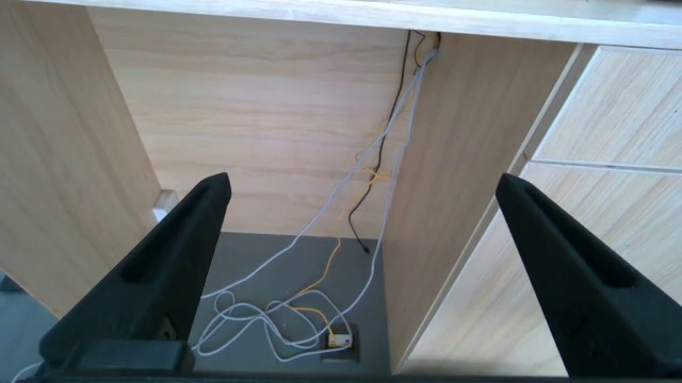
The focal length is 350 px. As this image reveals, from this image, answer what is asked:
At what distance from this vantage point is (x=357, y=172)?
1111 millimetres

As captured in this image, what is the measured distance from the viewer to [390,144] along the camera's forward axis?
3.337 feet

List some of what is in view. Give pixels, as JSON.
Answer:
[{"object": "floor cables", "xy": [309, 318]}]

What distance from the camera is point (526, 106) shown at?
42.0 centimetres

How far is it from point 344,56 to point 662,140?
0.665m

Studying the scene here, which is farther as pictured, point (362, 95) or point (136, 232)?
point (136, 232)

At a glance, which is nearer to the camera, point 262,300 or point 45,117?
point 45,117

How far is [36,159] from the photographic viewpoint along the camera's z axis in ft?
2.258

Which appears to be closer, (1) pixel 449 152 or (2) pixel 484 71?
(2) pixel 484 71

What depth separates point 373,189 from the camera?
45.34 inches

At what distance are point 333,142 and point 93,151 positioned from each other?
1.952 feet

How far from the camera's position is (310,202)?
1.215 metres

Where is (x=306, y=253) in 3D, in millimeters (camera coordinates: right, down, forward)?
(-123, 201, 1281)

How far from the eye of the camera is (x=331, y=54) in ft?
2.767

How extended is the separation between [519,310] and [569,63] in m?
0.436

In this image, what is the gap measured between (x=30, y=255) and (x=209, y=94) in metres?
0.521

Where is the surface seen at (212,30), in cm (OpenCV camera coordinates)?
(-29.3, -38.5, 81.1)

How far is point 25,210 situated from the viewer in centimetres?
67.6
